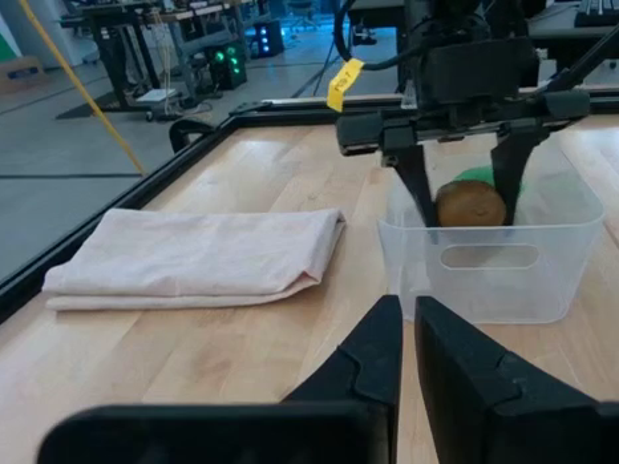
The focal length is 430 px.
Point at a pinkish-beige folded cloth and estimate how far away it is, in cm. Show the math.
Location: (207, 253)
Edges: (70, 260), (332, 256)
Span in the image = √((332 - 70)² + (260 - 256)²) = 262 px
Real span ≈ 22.3 cm
Distance from the camera = focal length · real span / span in the image = 430 · 22.3 / 262 = 36.6 cm
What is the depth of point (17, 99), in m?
4.979
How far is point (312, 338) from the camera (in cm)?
29.5
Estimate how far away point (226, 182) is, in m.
0.535
